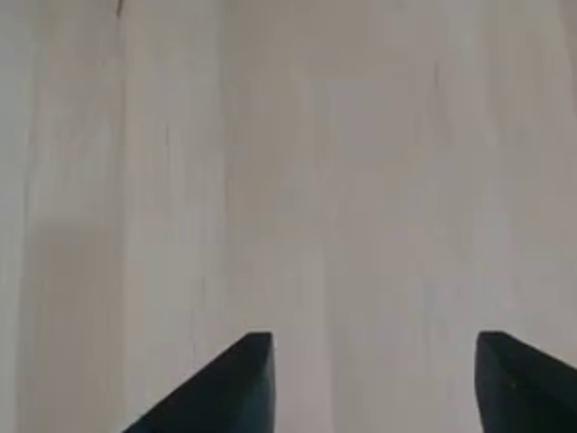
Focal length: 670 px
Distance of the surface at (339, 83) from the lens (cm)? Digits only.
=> 34.8
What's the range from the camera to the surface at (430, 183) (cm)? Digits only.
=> 33.4
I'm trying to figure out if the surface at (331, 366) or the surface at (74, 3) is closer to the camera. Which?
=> surface at (331, 366)
